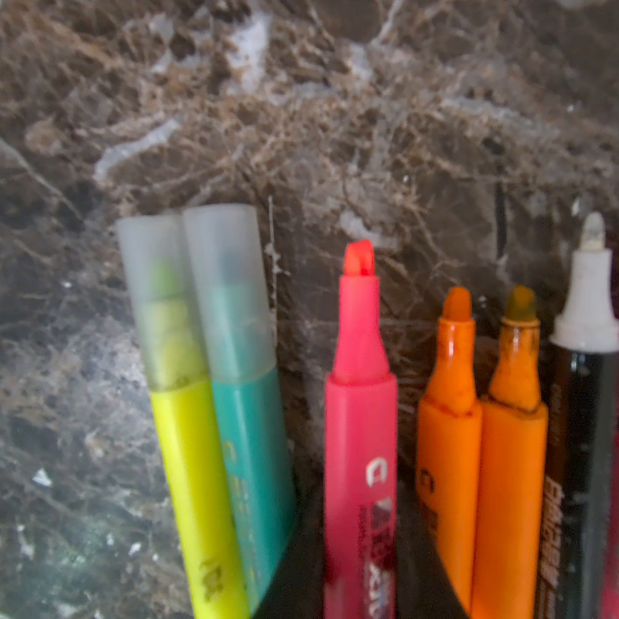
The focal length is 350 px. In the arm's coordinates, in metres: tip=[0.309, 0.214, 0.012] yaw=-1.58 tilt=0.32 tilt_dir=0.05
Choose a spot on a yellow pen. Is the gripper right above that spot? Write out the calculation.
Yellow pen: pixel (184, 452)
Where the gripper would land: (361, 503)
Gap right in the image ≈ -0.040 m
Gap up in the image ≈ 0.020 m
Image right, in the arm's axes = (cos(yaw), sin(yaw)) = (cos(-1.58), sin(-1.58)) = (-0.009, -1.000)
Image up, in the arm's axes = (-sin(yaw), cos(yaw)) = (1.000, -0.009)
Move = gap right × image right + gap up × image up = -0.040 × (-0.009, -1.000) + 0.020 × (1.000, -0.009) = (0.020, 0.040) m
New position = tip + move = (0.309, 0.214) + (0.020, 0.040) = (0.329, 0.254) m
Distance to move = √(0.020² + 0.040²) = 0.045 m
Lined up (within 0.02 m)? 0.045 ≥ 0.02, so no
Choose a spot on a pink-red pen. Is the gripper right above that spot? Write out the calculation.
Pink-red pen: pixel (359, 426)
Where the gripper would land: (361, 503)
Gap right in the image ≈ 0.000 m
Gap up in the image ≈ 0.032 m
Image right, in the arm's axes = (cos(yaw), sin(yaw)) = (cos(-1.58), sin(-1.58)) = (-0.009, -1.000)
Image up, in the arm's axes = (-sin(yaw), cos(yaw)) = (1.000, -0.009)
Move = gap right × image right + gap up × image up = 0.000 × (-0.009, -1.000) + 0.032 × (1.000, -0.009) = (0.032, 0.000) m
New position = tip + move = (0.309, 0.214) + (0.032, 0.000) = (0.341, 0.214) m
Distance to move = √(0.032² + 0.000²) = 0.032 m
Lined up (within 0.02 m)? 0.032 ≥ 0.02, so no
